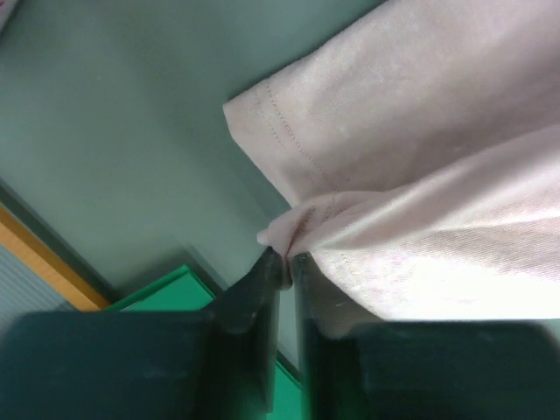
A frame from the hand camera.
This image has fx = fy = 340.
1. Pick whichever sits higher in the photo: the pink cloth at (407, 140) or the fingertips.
the pink cloth at (407, 140)
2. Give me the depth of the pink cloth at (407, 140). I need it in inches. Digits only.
5.6
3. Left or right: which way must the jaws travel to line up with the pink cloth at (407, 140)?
right
